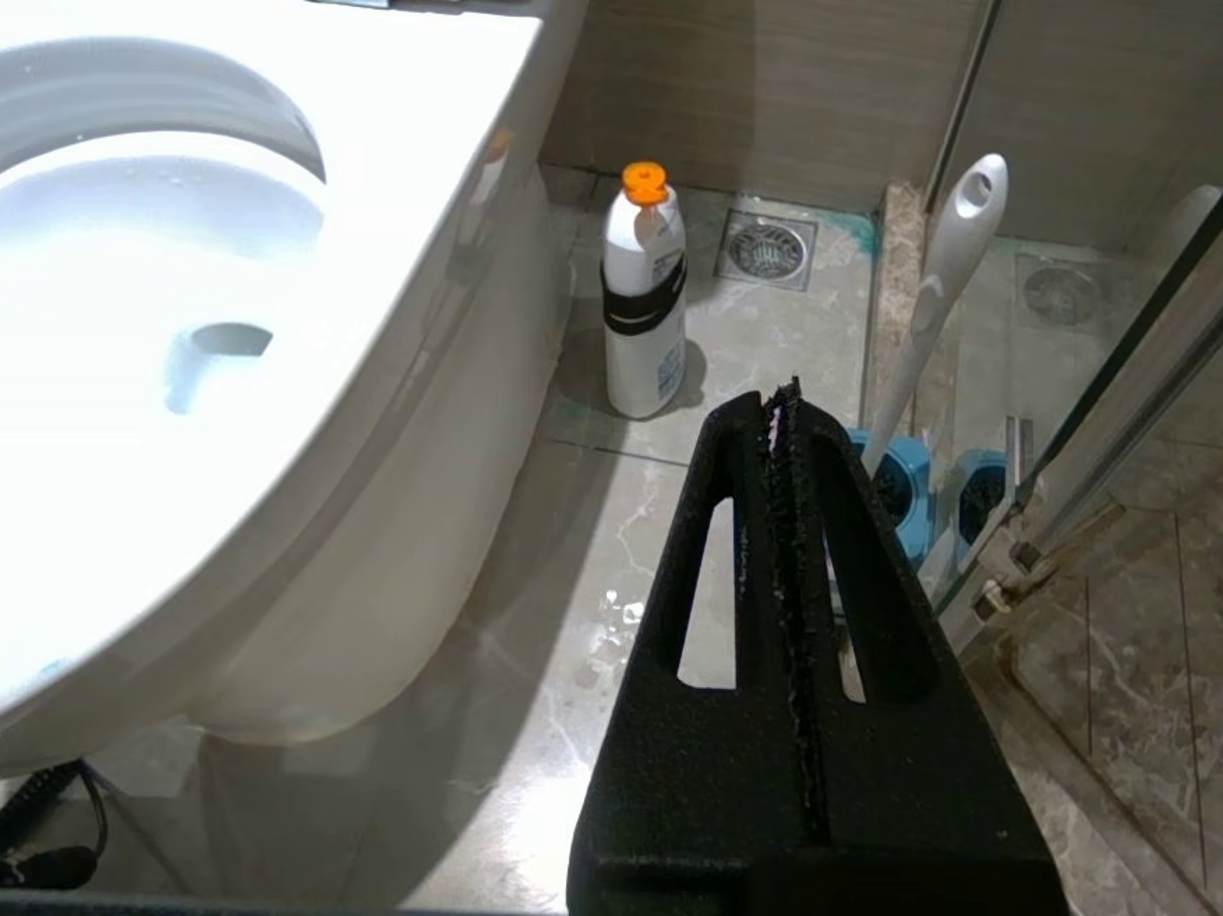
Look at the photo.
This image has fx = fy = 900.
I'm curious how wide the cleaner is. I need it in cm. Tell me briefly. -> 6.8 centimeters
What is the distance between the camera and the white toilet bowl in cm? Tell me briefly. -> Somewhere near 55.7 centimeters.
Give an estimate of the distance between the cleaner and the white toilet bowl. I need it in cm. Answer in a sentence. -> It's about 40.1 centimeters.
